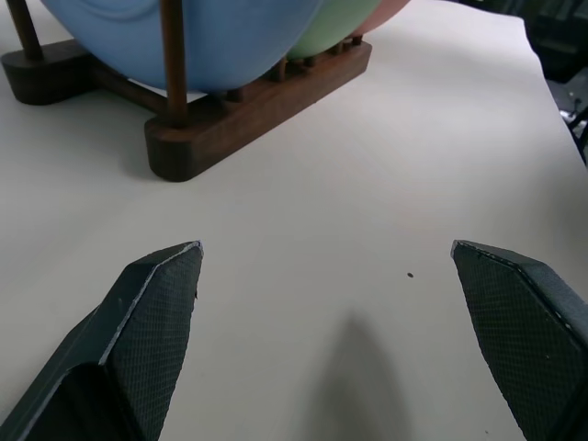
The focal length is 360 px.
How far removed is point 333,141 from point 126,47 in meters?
0.112

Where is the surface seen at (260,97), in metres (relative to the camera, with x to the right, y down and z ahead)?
(-0.019, -0.067, 0.191)

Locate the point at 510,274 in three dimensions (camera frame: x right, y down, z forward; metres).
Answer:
(0.045, 0.011, 0.076)

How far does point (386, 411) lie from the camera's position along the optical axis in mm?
101

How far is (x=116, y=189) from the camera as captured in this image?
150 mm

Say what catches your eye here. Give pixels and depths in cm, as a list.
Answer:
- rack [248,106]: 18.3 cm

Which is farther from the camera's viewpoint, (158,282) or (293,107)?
(293,107)

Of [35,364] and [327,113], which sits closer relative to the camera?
[35,364]

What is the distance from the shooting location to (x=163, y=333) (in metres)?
0.074

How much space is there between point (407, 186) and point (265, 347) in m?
0.114

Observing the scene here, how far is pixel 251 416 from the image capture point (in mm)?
93

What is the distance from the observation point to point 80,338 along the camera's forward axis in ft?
0.193

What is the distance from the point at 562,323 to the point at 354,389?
61 mm

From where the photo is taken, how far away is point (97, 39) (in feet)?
0.512

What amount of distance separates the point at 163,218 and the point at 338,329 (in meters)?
0.079

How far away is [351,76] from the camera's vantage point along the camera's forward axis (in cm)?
27.0

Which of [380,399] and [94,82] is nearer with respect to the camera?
[380,399]

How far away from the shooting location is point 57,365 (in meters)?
0.055
